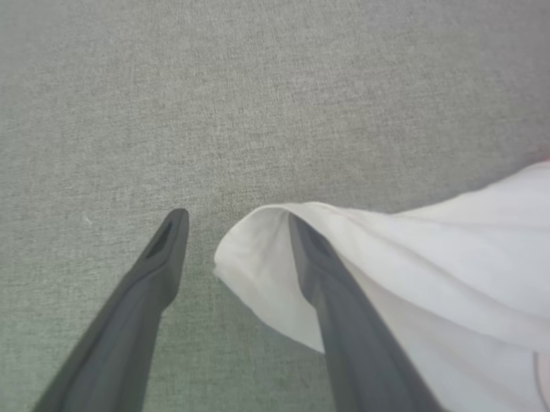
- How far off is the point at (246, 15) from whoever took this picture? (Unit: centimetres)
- 16.8 cm from the camera.
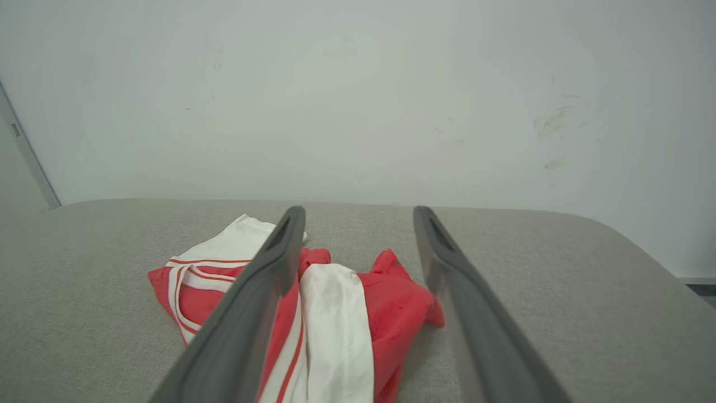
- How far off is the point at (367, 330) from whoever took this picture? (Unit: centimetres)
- 18.5 cm from the camera.
